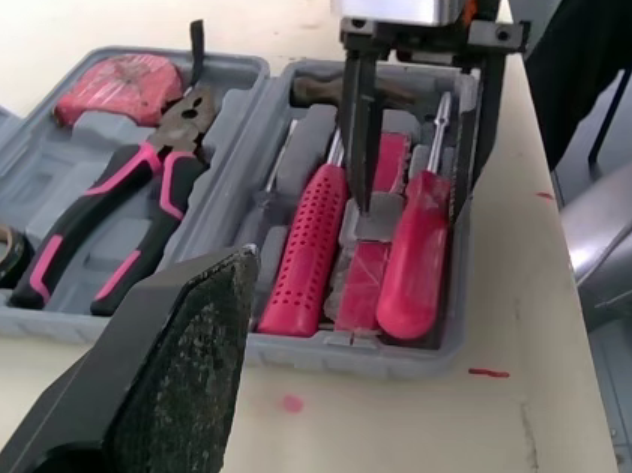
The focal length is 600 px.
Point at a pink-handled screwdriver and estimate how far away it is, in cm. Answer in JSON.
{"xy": [293, 311], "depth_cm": 23.2}
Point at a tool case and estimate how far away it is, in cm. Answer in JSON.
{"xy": [33, 165], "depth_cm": 30.9}
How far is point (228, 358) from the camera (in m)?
0.086
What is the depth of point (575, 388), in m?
0.234
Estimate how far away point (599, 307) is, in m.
0.479
